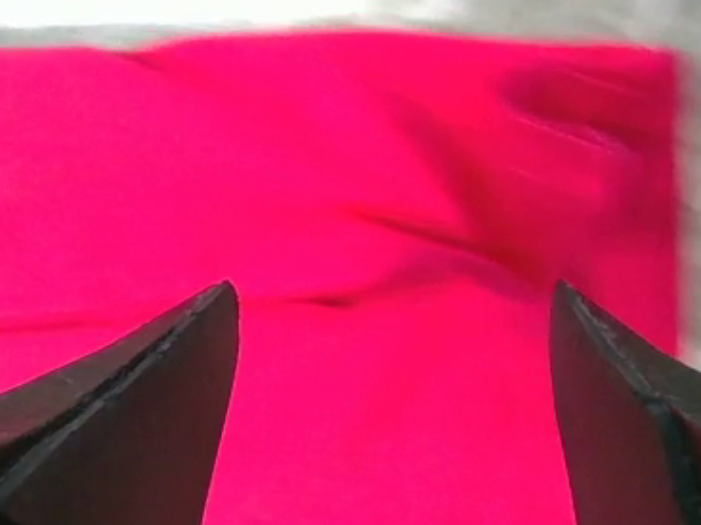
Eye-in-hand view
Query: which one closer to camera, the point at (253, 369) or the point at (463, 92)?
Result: The point at (463, 92).
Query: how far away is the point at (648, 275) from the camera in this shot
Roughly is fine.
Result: 23 centimetres.
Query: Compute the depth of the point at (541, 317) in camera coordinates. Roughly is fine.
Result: 24 centimetres.
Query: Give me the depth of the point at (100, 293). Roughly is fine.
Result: 26 centimetres.
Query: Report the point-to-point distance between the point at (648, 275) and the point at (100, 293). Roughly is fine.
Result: 18 centimetres.
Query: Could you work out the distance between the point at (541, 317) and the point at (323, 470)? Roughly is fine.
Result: 9 centimetres.
